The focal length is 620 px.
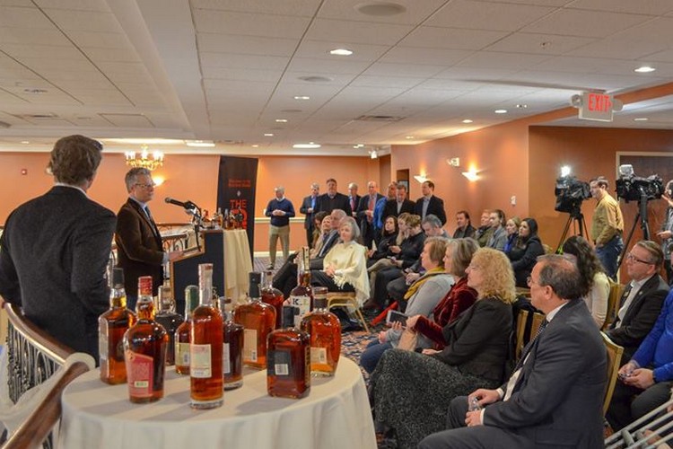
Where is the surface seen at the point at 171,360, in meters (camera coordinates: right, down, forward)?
(-0.47, 0.39, 1.78)

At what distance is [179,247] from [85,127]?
4.72 m

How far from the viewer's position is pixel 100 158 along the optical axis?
7.56ft

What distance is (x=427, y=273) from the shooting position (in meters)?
4.04

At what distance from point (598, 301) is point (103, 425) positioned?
3.22 meters

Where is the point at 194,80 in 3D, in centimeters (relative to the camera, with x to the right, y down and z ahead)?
(-141, -142, 613)

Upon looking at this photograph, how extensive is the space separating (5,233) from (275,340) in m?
1.31

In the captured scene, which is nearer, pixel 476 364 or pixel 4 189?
pixel 476 364

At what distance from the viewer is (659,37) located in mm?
4422

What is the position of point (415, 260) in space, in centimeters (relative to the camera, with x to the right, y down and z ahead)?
(87, 40, 680)

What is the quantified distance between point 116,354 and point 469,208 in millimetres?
9476

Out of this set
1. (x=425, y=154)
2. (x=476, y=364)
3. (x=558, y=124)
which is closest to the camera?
(x=476, y=364)

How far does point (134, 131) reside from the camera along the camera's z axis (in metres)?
11.9

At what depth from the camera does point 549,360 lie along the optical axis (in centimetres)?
214

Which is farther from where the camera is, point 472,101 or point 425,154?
point 425,154

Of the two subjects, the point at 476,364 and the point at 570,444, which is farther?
the point at 476,364

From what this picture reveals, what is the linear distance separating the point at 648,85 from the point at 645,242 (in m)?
3.72

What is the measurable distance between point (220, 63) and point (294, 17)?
63.5 inches

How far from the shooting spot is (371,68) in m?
5.52

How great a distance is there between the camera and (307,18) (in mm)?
3908

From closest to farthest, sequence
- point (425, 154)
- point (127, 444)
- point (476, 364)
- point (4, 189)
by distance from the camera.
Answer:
point (127, 444) < point (476, 364) < point (425, 154) < point (4, 189)

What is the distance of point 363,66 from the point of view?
5.44 m

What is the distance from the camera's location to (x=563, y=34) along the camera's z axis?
434 cm
